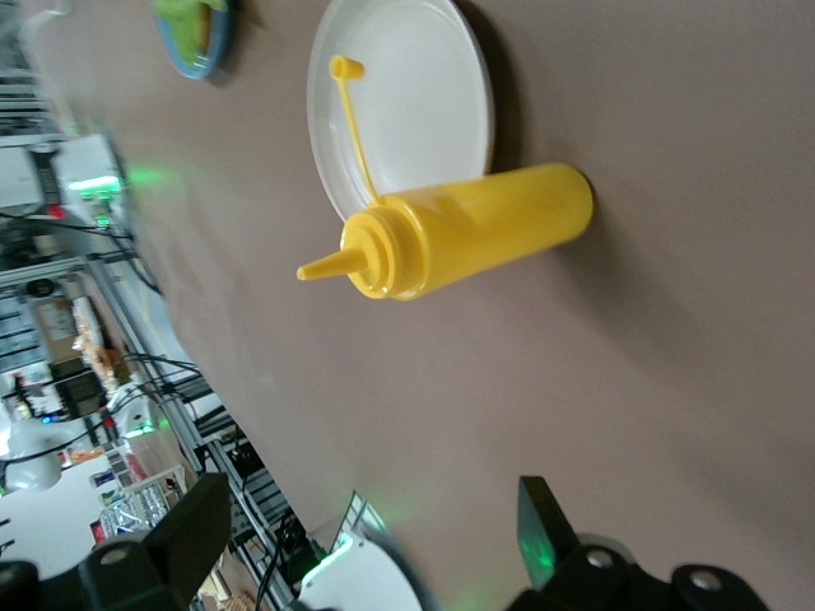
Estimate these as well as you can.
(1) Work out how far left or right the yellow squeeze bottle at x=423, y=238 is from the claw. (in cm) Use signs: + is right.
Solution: 1.7
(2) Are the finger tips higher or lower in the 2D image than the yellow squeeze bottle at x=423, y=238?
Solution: lower
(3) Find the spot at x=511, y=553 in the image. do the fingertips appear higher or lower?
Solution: higher
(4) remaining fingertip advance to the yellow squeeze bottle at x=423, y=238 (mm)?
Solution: 49
